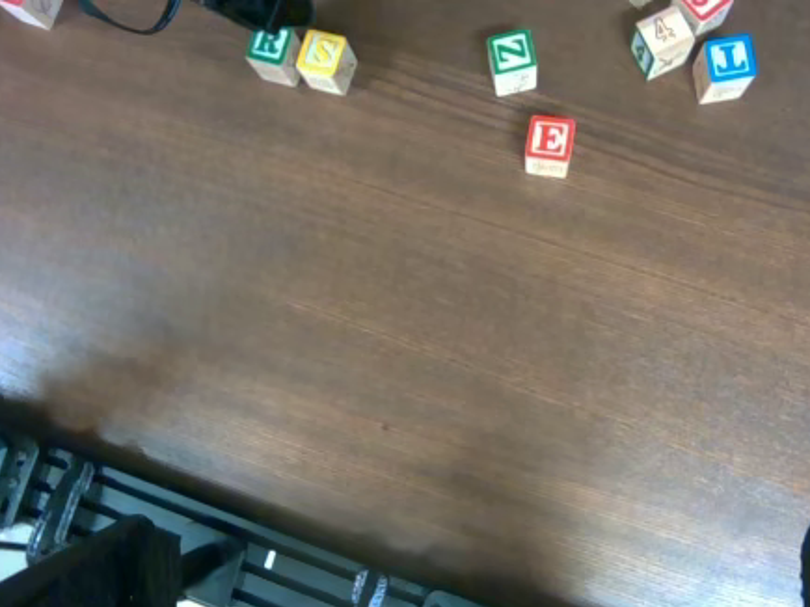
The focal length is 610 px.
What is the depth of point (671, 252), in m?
0.426
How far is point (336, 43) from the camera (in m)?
0.436
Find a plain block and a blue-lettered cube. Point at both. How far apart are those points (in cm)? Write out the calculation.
Plain block: pixel (661, 43), depth ≈ 41.2 cm
Blue-lettered cube: pixel (723, 67), depth ≈ 40.5 cm
Gap in the image plane ≈ 4.4 cm
Depth gap = 41.2 - 40.5 = 0.7 cm
Distance = √(gap in the image plane² + depth gap²) = √(4.4² + 0.7²) = 4.5 cm
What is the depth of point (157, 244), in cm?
46.7
